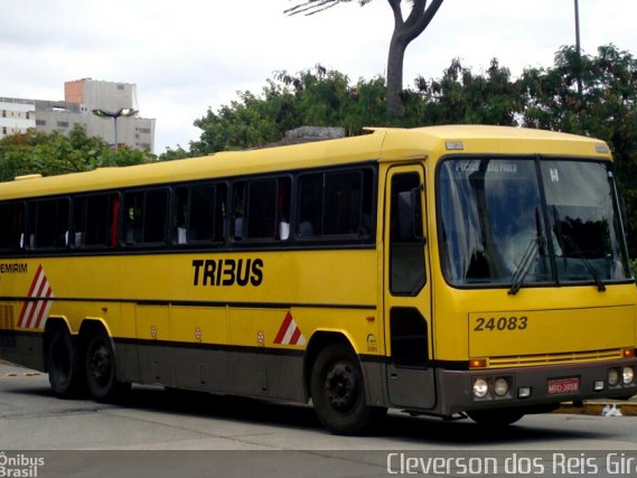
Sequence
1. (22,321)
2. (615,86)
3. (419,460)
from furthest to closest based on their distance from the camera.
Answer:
(615,86) → (22,321) → (419,460)

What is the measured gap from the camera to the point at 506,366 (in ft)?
43.1

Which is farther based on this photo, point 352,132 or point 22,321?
point 352,132

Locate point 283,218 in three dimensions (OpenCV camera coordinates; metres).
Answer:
(-0.40, -0.23, 15.61)

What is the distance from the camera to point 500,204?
13488 millimetres

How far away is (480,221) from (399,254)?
0.94 metres

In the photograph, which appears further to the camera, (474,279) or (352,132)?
(352,132)

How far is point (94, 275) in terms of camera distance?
1957 centimetres

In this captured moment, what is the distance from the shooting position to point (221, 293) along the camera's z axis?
16706 mm

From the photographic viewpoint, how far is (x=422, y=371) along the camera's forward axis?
13256 millimetres

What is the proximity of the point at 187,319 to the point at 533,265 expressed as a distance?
555 cm

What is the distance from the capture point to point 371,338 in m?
14.0

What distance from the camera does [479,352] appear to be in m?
13.0

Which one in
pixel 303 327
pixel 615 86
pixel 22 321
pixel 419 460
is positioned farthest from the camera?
pixel 615 86

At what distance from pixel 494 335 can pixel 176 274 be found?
19.0ft

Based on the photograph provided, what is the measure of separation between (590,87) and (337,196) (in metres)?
18.9

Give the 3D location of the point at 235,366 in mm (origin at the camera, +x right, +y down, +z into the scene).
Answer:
(-1002, 1543, 16393)

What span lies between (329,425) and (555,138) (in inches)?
153

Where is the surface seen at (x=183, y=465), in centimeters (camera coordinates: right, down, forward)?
(-122, 204, 1223)

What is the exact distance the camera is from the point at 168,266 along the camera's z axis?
17832 millimetres

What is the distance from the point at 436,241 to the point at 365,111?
27.4 metres

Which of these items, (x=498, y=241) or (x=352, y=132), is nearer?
(x=498, y=241)

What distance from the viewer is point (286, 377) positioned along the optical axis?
15.5m
